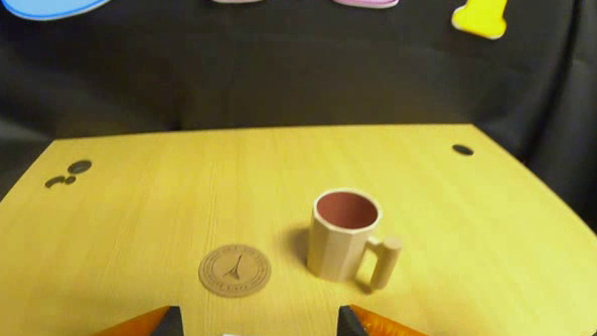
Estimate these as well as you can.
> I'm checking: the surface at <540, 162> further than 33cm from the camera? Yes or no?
Yes.
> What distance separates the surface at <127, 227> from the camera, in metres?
Roughly 0.411m.
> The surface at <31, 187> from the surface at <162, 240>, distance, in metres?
Roughly 0.331m.
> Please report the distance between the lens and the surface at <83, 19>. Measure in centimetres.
Roughly 42.7cm.
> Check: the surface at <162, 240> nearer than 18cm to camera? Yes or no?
No.
